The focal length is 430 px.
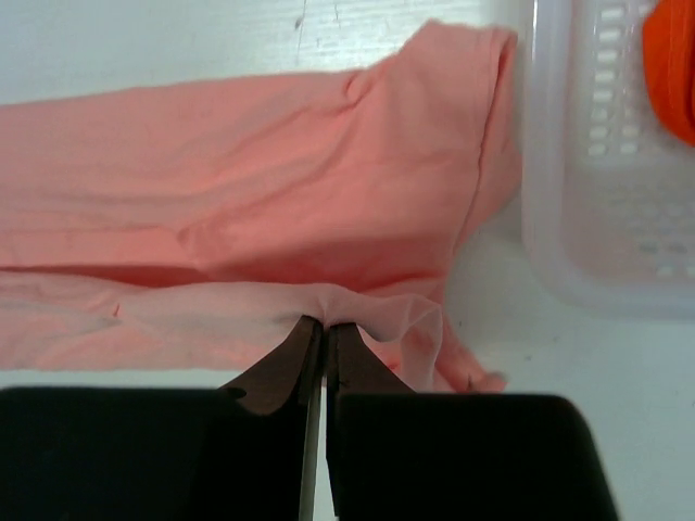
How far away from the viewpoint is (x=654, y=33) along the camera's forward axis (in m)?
0.20

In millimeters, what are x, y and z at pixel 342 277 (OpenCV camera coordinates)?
(-3, 6, 269)

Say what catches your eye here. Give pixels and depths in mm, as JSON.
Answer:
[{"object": "white basket", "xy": [592, 217], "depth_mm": 248}]

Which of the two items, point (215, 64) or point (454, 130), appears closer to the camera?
point (454, 130)

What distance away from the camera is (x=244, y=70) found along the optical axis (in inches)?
10.19

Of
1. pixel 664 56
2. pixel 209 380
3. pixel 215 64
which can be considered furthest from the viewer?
pixel 209 380

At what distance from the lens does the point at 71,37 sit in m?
0.28

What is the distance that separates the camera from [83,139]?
0.29 metres

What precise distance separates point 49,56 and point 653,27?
0.36m

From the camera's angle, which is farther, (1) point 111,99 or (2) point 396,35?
(1) point 111,99

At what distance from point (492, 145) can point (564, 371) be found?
0.16 meters

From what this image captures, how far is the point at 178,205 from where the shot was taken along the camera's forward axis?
28.2 cm

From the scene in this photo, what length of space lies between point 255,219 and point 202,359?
4.90 inches

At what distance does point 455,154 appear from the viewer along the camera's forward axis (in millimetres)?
239

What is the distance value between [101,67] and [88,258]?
13.0 centimetres

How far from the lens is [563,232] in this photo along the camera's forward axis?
0.520 feet

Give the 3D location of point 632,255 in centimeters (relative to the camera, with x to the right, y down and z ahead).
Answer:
(17.0, -0.7, 25.1)

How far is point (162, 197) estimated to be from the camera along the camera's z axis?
28.3 cm
